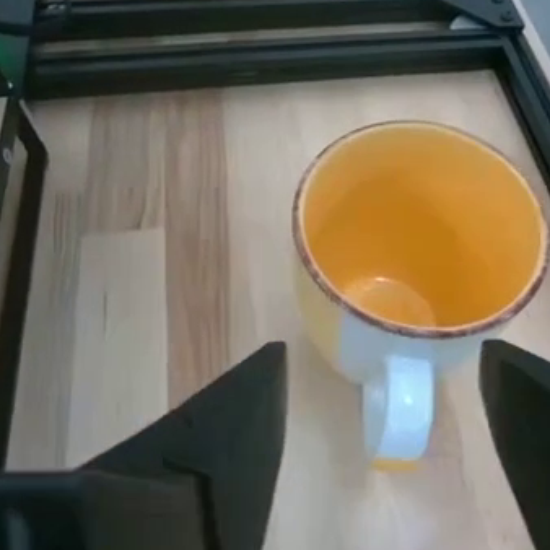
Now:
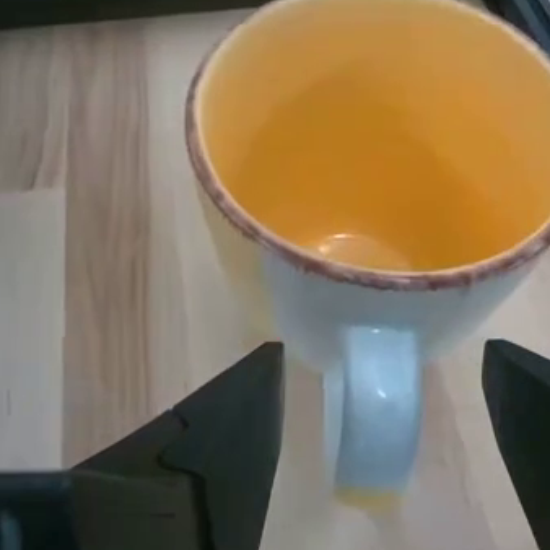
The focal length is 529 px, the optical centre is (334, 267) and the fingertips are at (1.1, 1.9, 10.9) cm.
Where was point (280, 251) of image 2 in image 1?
[352, 311]
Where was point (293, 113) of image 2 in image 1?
[354, 198]
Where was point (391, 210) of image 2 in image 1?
[417, 264]
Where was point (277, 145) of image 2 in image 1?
[341, 219]
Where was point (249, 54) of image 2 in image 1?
[333, 167]
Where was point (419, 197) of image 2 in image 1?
[438, 258]
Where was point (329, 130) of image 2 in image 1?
[377, 209]
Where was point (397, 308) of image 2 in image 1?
[421, 348]
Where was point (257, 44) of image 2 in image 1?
[338, 161]
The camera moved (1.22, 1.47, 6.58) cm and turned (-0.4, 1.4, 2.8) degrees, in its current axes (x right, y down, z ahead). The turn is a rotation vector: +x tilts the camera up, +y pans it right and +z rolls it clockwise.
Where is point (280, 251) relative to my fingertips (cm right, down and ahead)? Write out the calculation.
Match in image 1: (352, 311)
Lens distortion: small
Without the rotation = (352, 311) rotated by (0.4, -1.4, -2.8) degrees = (341, 307)
Disparity in x = 341 - 280 = 61 px
Pixels from centre = 341 - 334 = 7 px
Depth = (focal length × move right - pixels from centre × move ahead) / disparity = (529 × 1.22 - 7 × 6.58) / 61 = (645.38 - 46.06) / 61 = 599.32 / 61 = 9.8 cm
Right of the camera = (x - centre x) × depth / focal length = (280 - 334) × 9.8 / 529 = -1.0 cm
Down from the camera = (y - centre y) × depth / focal length = (251 - 267) × 9.8 / 529 = -0.3 cm
From the fingertips = (right, down, depth) - fingertips = (-1.0, -0.3, 9.8) - (1.1, 1.9, 10.9) = (-2.1, -2.2, -1.1) cm
Would the fingertips close on that exact spot? no
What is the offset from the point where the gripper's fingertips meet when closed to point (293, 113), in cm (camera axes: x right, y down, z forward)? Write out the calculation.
Match in image 1: (354, 198)
Lens distortion: small
Without the rotation = (354, 198) rotated by (0.4, -1.4, -2.8) degrees = (338, 194)
Disparity in y = 194 - 113 = 81 px
Pixels from centre = 194 - 267 = -73 px
Depth = (focal length × move down - pixels from centre × move ahead) / disparity = (529 × 1.47 - (-73) × 6.58) / 81 = (777.63 - (-480.34)) / 81 = 1257.97 / 81 = 15.5 cm
Right of the camera = (x - centre x) × depth / focal length = (293 - 334) × 15.5 / 529 = -1.2 cm
Down from the camera = (y - centre y) × depth / focal length = (113 - 267) × 15.5 / 529 = -4.5 cm
From the fingertips = (right, down, depth) - fingertips = (-1.2, -4.5, 15.5) - (1.1, 1.9, 10.9) = (-2.3, -6.4, 4.6) cm
Would the fingertips close on that exact spot? no
